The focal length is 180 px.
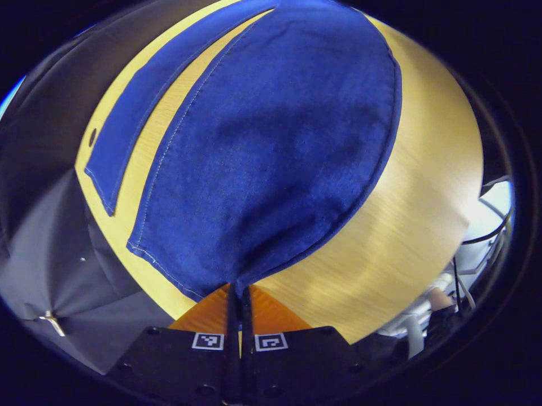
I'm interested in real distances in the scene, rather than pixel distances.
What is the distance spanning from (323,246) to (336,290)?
0.043 metres

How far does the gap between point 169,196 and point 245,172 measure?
0.261 feet

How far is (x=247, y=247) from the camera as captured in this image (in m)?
0.131

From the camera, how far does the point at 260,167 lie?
126 mm

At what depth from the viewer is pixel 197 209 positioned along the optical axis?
140mm

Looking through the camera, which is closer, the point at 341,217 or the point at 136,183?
the point at 341,217

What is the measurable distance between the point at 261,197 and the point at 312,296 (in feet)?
0.322

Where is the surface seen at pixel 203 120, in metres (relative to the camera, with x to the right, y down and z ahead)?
(-0.055, -0.082, 0.133)

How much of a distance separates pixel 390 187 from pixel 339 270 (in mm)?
77

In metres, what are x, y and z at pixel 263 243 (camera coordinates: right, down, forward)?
(-0.005, 0.034, 0.128)

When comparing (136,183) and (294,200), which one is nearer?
(294,200)

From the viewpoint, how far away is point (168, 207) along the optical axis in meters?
0.149

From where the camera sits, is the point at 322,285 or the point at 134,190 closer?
the point at 322,285

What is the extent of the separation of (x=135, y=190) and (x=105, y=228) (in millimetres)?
117

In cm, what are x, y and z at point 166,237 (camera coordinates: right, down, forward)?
(-10.0, 3.8, 15.1)

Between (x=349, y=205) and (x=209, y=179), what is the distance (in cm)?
10.6

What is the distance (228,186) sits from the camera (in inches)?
5.18

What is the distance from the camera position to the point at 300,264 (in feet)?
0.410

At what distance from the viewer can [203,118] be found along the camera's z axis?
133mm

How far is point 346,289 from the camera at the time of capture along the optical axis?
11.7 cm

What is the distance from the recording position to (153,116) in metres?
0.161
